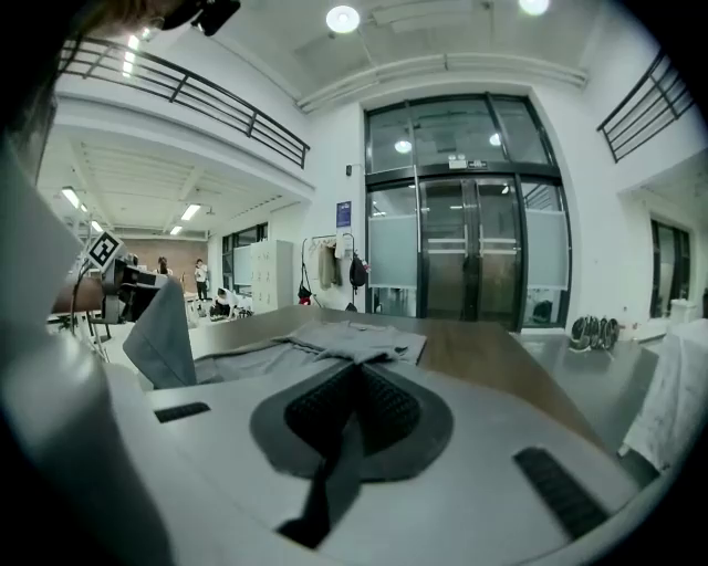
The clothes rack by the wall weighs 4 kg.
please estimate depth for the spot at 456,189
Give it in m.
Answer:
2.23 m
Taking 2 m as the threshold, is the spot at 388,273 beyond it from the camera? Reply YES or NO.
Answer:
YES
Now determine: the spot at 465,143 or the garment near 332,342, which is farther from the camera?
Answer:
The spot at 465,143
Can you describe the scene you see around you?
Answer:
I am in a bright, white-walled indoor space with a high ceiling and railings on an upper level. My gripper is in the foreground, with fabric lying just beyond it. Farther back there are clothes hanging on a rack, pale lockers and a few people on the left.
Looking at this photo, what's the depth of the spot at 460,181 (m)?
Answer:
2.18 m
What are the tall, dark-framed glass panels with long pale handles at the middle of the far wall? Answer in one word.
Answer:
Doors
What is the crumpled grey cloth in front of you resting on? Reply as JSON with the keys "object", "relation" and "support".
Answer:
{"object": "grey cloth", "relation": "on", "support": "table"}
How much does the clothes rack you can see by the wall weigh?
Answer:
The clothes rack weighs 4 kg.
